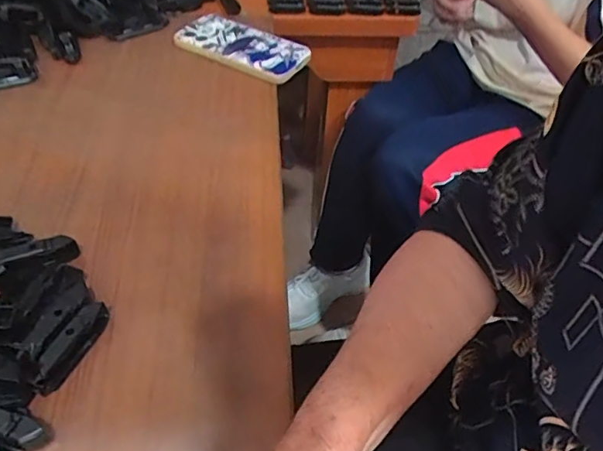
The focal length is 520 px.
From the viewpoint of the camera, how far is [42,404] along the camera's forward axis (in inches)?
13.43

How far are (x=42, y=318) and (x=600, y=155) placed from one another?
0.359 m

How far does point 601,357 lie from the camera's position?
25.8 cm

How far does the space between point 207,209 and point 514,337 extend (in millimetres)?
283

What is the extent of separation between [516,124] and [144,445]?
2.425ft

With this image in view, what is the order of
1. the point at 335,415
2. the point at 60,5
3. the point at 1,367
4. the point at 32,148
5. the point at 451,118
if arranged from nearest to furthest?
the point at 335,415
the point at 1,367
the point at 32,148
the point at 60,5
the point at 451,118

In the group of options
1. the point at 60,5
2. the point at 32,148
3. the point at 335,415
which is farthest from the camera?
the point at 60,5

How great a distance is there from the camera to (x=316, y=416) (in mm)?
270

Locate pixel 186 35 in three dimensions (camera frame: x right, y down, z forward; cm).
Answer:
(-14.3, -23.6, 64.7)

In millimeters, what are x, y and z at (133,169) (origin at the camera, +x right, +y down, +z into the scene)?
(-160, -53, 499)

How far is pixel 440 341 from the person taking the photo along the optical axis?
32.5 cm

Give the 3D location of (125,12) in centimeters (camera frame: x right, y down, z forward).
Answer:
(-22.1, -26.8, 65.5)

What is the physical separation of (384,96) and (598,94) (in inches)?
23.14

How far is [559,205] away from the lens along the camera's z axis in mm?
277

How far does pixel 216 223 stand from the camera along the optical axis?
0.460 m

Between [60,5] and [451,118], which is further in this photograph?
[451,118]

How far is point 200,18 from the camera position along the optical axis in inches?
26.95

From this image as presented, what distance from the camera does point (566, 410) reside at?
284 millimetres

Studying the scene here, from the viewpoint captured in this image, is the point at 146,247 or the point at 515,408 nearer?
the point at 515,408

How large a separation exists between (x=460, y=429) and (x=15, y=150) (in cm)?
47.4

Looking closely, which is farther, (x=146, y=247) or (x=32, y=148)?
(x=32, y=148)

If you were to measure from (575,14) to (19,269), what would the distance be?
78.4cm

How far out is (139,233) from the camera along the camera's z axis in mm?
443
